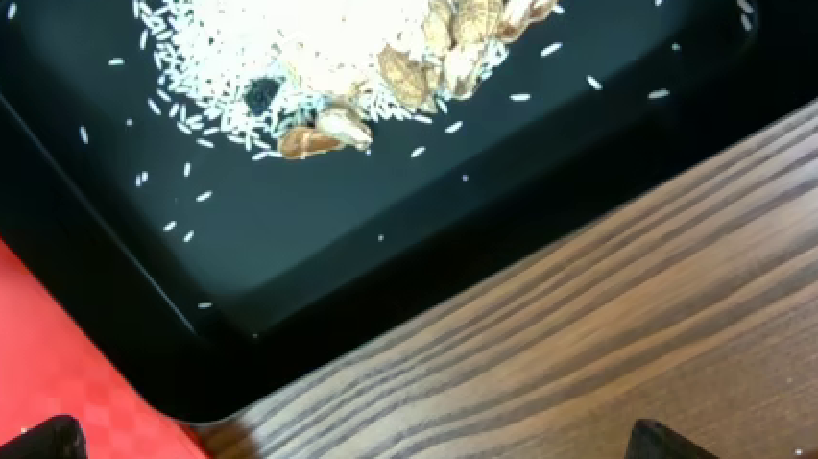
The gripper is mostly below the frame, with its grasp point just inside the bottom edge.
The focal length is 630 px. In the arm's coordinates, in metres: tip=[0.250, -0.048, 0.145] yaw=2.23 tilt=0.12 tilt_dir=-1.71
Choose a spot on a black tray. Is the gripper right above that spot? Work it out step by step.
Black tray: at (348, 237)
Where the gripper would land: (389, 177)
Gap right in the image ≈ -0.016 m
Gap up in the image ≈ -0.026 m
Image right, in the arm's axes = (cos(yaw), sin(yaw)) = (cos(2.23), sin(2.23)) = (-0.612, 0.790)
Image up, in the arm's axes = (-sin(yaw), cos(yaw)) = (-0.790, -0.612)
Move = gap right × image right + gap up × image up = -0.016 × (-0.612, 0.790) + (-0.026) × (-0.790, -0.612) = (0.030, 0.003) m
Target = tip + move = (0.250, -0.048) + (0.030, 0.003) = (0.280, -0.045) m
Length of the move = √(0.030² + 0.003²) = 0.030 m
Lined up (within 0.02 m)? 0.030 ≥ 0.02, so no
